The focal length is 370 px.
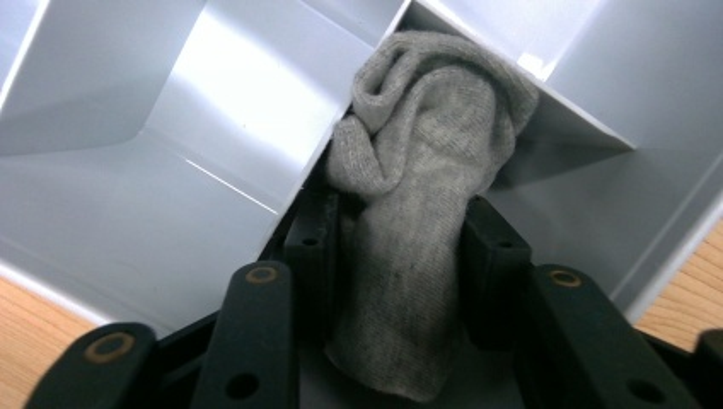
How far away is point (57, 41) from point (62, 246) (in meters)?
0.046

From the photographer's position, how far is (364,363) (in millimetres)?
76

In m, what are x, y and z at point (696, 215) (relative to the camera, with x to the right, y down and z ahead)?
(0.057, 0.002, 0.062)

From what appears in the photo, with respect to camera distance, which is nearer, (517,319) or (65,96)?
(517,319)

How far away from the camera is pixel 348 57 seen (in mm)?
128

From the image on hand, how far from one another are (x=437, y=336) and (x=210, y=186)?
3.64 inches

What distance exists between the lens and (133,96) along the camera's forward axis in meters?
0.116

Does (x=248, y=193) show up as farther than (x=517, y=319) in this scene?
Yes

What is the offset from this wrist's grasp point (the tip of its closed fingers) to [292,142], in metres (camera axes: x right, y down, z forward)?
(-0.033, -0.029, 0.021)

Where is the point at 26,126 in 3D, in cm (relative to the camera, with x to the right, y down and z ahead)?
(-7.8, -1.8, 8.5)

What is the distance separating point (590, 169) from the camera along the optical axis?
0.092m

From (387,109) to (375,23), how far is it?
63 millimetres

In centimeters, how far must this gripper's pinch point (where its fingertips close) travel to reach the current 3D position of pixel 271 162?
5.2

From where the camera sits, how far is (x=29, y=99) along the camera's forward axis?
0.270ft

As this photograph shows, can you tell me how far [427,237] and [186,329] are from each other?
48 mm

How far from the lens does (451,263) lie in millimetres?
79

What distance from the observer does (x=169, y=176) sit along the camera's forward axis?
0.121 metres

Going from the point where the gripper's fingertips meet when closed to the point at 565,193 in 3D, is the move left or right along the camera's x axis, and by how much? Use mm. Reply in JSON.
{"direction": "right", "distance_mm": 44}

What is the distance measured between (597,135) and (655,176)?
0.016m

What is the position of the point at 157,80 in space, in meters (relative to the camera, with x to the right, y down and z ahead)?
(-0.068, -0.042, 0.124)

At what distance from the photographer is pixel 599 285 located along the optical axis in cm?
7.1

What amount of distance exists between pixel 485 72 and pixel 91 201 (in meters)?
0.095

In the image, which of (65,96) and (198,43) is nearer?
(65,96)

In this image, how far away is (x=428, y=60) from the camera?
0.250 feet

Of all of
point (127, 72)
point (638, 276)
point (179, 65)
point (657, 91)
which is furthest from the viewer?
point (179, 65)

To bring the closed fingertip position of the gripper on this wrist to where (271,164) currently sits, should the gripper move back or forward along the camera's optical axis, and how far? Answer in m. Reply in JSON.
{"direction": "forward", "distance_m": 0.023}

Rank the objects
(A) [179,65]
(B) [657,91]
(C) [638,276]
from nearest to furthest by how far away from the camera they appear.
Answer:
(C) [638,276] → (B) [657,91] → (A) [179,65]
